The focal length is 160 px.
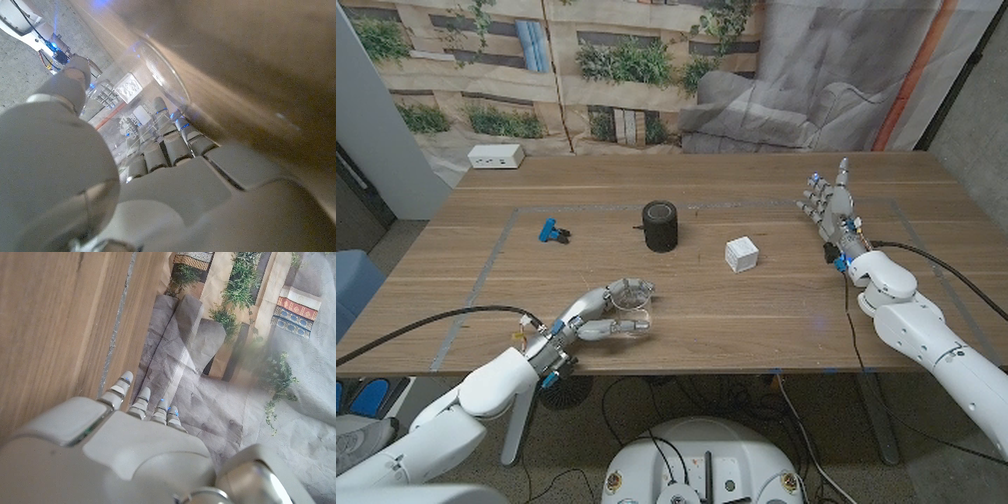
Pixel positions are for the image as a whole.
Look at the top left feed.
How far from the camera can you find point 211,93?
91 mm

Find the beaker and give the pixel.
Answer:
(117,105)

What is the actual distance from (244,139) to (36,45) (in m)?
0.52

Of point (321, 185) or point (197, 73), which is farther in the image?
point (197, 73)

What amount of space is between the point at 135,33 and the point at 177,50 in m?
0.06

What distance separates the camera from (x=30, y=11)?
0.34 meters

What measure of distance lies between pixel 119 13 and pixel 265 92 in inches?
4.93

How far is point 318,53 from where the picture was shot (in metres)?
0.04

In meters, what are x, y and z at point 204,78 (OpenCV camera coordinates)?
(0.019, -0.022, 0.084)

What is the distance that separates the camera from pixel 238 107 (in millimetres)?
77

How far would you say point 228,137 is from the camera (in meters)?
0.12

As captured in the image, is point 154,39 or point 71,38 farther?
point 71,38

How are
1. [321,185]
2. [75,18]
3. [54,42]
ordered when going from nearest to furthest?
[321,185], [54,42], [75,18]

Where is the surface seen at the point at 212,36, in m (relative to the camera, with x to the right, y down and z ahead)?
(0.015, -0.029, 0.057)

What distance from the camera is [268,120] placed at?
0.07 metres

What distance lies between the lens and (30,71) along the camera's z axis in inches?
30.38

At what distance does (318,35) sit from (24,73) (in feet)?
3.59

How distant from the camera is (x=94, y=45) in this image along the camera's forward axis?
87.0 cm
